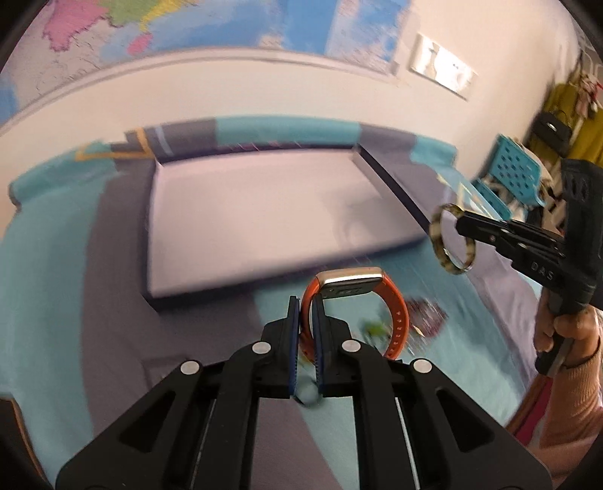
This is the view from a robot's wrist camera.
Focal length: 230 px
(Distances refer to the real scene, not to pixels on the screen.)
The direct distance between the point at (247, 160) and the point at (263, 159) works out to 22 millimeters.
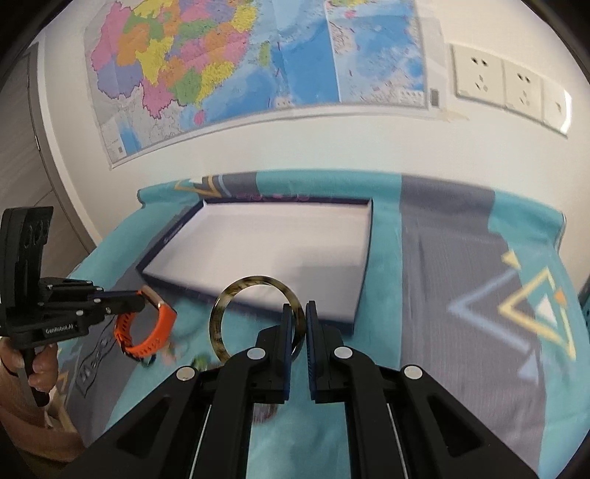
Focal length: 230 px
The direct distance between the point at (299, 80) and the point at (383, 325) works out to 350 millimeters.
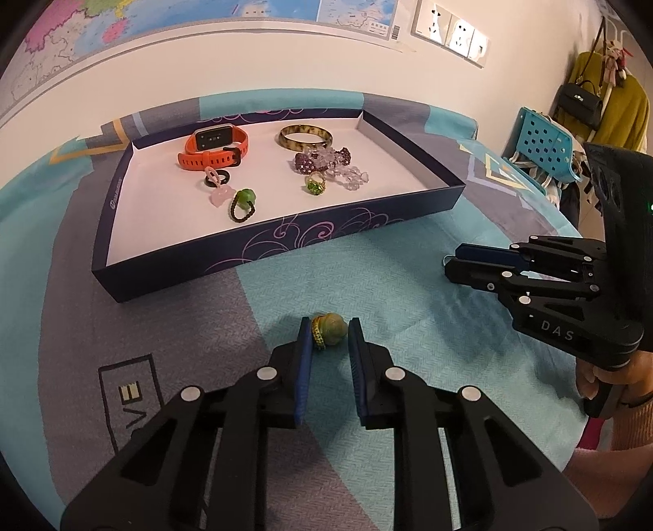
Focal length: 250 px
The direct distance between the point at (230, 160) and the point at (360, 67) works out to 286 millimeters.
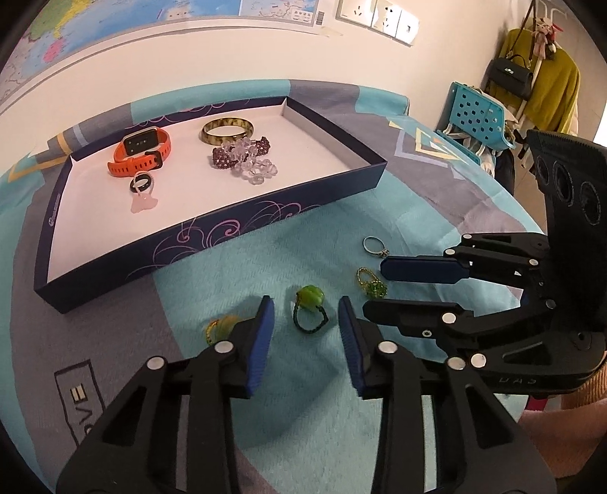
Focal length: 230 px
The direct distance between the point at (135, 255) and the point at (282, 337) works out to 95 millimeters.
